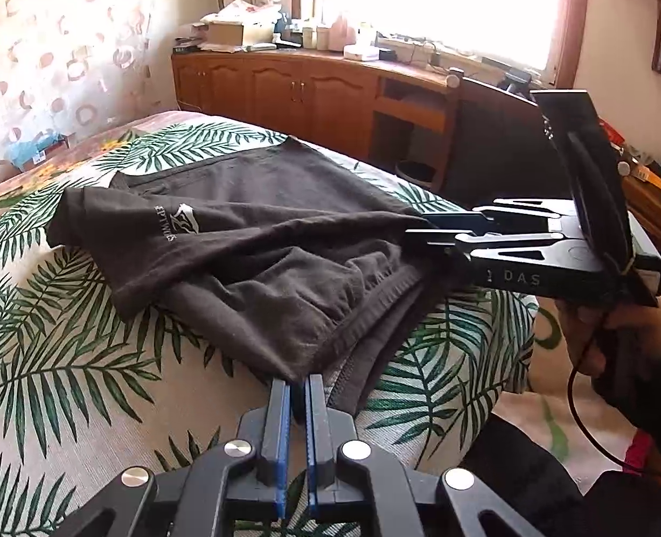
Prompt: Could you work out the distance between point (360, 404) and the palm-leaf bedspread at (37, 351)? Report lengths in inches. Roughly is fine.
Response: 8 in.

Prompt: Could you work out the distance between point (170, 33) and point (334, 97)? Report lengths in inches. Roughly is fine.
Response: 51 in.

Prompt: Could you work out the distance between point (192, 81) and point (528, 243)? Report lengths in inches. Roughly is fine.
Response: 84 in.

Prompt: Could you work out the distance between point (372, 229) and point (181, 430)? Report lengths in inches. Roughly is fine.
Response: 6 in.

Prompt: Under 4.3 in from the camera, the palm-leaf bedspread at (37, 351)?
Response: No.

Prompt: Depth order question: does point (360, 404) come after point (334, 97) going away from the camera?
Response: No.

